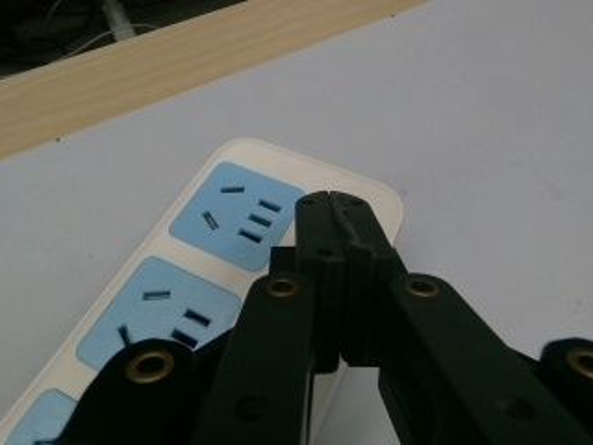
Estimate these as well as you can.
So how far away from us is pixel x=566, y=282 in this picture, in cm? 14.3 cm.
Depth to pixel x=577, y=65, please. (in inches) 8.3 in.
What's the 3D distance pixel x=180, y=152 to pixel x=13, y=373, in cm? 10.5 cm.
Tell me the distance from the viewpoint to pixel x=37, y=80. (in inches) 10.1 in.
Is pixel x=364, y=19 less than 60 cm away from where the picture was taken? Yep.
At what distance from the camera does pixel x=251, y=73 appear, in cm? 21.7 cm.
